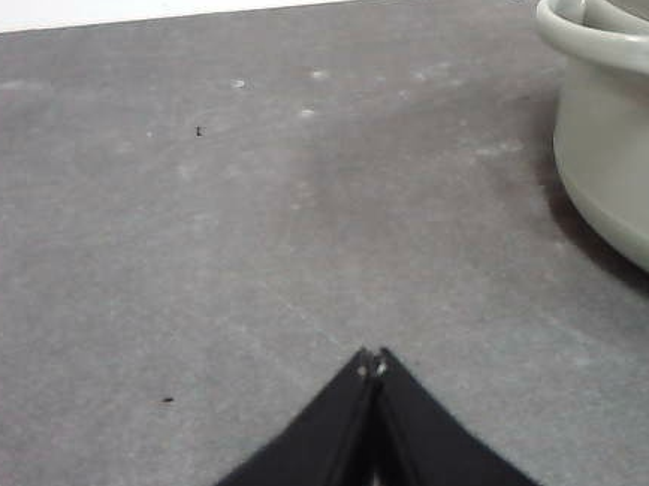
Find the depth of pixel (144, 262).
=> 353mm.
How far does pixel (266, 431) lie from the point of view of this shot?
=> 259mm.
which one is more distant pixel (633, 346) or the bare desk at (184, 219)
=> The bare desk at (184, 219).
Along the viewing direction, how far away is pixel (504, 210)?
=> 366mm.
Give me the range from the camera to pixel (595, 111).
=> 284mm.
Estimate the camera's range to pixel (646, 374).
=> 264mm.
